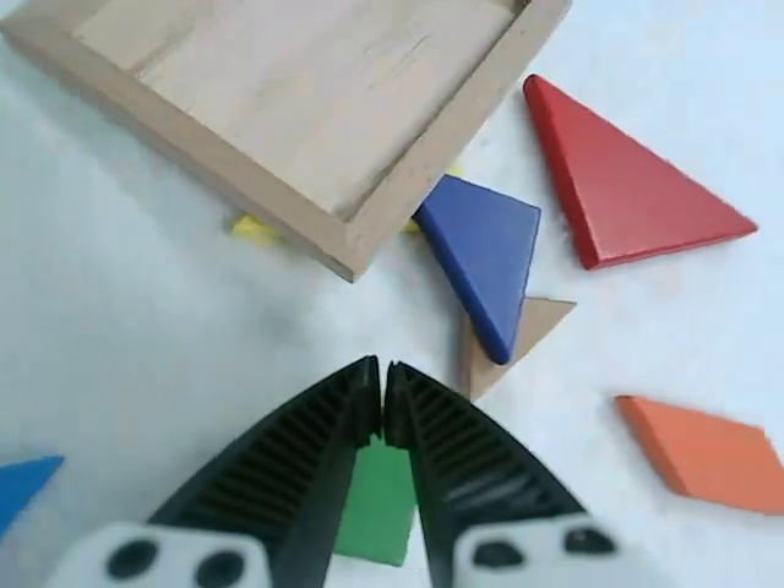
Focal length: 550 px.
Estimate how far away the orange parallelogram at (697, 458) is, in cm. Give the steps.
Actual size ≈ 2.6 cm
Endpoints: (688, 496), (709, 414)
Apparent size = √((709 - 688)² + (496 - 414)²) = 85 px
Depth = focal length · actual size / apparent size = 550 · 2.6 / 85 = 16.8 cm
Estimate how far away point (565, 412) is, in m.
0.165
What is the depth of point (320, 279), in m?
0.157
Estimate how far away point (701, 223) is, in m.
0.182
